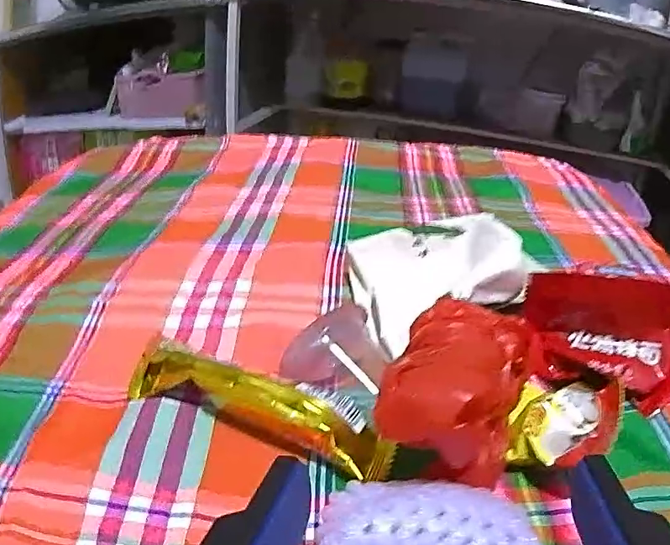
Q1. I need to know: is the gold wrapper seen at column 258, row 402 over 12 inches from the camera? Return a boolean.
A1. False

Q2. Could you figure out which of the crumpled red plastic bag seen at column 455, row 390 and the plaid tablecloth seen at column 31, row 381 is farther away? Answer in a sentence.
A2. Looking at the crumpled red plastic bag seen at column 455, row 390 and the plaid tablecloth seen at column 31, row 381, the one further back is the plaid tablecloth.

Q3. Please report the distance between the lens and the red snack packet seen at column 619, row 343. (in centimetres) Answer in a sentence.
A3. The depth of the red snack packet seen at column 619, row 343 is 22.8 centimetres.

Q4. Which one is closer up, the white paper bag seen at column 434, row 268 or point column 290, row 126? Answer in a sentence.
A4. Between the white paper bag seen at column 434, row 268 and point column 290, row 126, the one more in the foreground is the white paper bag seen at column 434, row 268.

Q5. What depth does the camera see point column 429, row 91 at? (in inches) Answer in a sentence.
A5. In this image, the depth of point column 429, row 91 is roughly 47.5 inches.

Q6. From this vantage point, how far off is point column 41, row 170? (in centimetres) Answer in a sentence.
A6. In camera coordinates, point column 41, row 170 has a depth of 127.5 centimetres.

